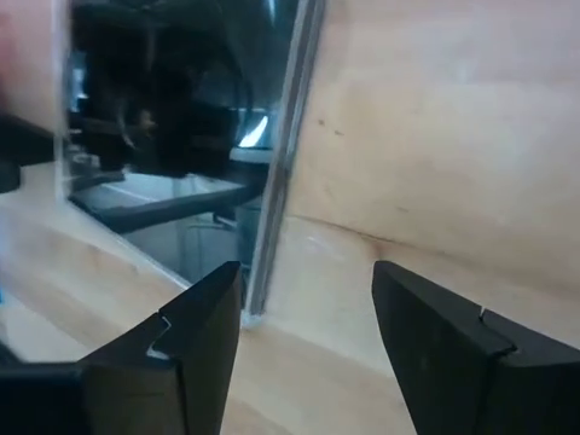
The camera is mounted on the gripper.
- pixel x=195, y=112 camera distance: 154 mm
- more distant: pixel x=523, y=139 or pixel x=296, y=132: pixel x=296, y=132
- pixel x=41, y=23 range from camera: 209 mm
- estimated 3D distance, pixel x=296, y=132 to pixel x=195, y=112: 49 mm
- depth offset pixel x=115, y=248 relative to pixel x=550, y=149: 118 mm
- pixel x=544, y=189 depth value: 94 mm
